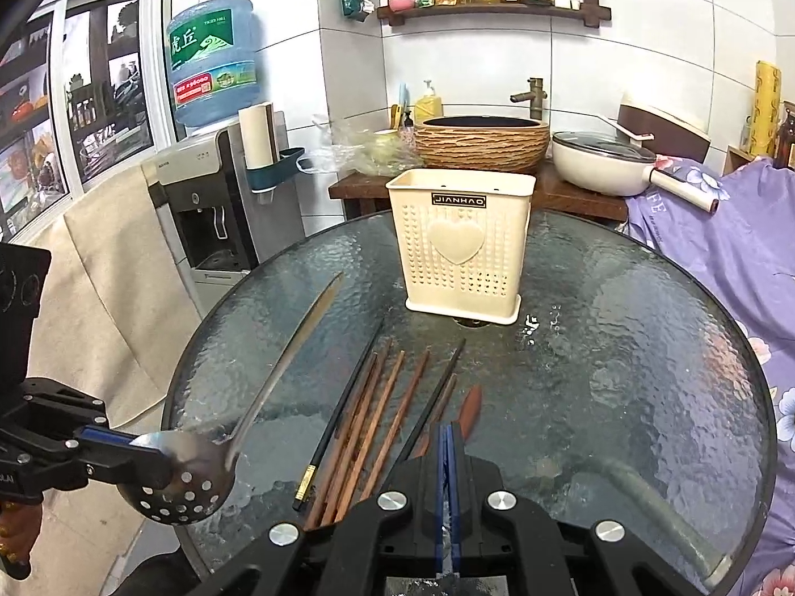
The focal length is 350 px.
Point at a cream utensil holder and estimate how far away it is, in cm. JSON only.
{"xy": [459, 221], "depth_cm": 32.9}
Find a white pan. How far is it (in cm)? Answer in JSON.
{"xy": [604, 165], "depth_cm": 67.5}
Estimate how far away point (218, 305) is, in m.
0.470
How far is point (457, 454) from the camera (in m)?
0.100
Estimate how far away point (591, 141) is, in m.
0.734
